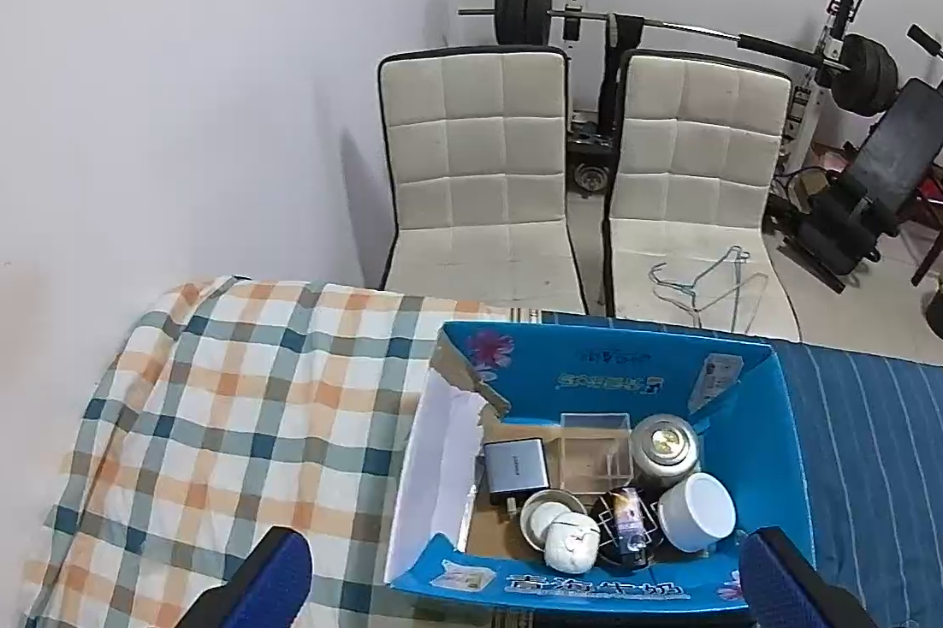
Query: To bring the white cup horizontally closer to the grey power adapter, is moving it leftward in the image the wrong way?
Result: No
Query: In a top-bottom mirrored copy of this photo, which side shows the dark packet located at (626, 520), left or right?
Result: Right
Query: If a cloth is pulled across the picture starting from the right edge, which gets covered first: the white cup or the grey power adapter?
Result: The white cup
